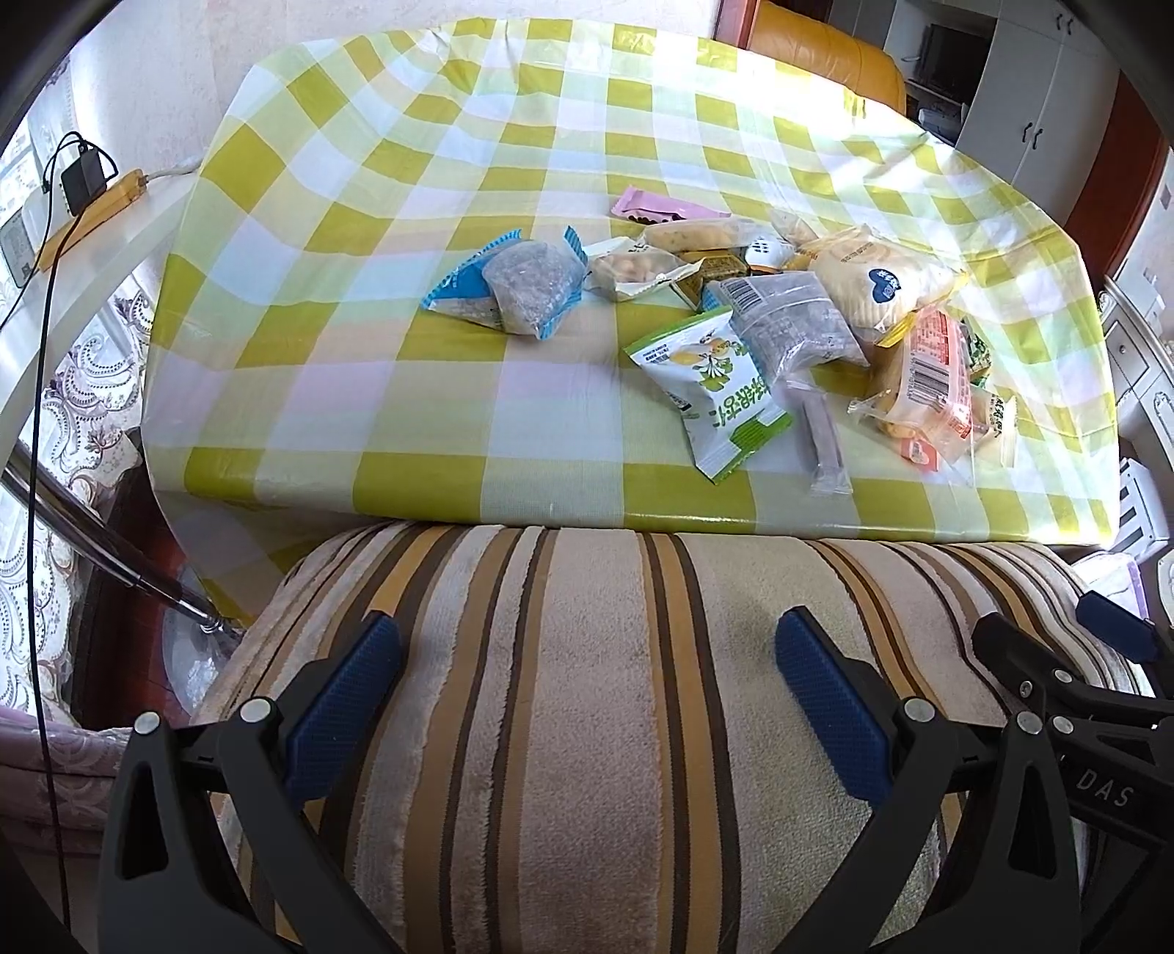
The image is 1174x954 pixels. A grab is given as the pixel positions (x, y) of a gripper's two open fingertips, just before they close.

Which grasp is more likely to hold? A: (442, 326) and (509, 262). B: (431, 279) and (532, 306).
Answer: A

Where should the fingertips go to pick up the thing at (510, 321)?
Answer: [[467, 333], [598, 271]]

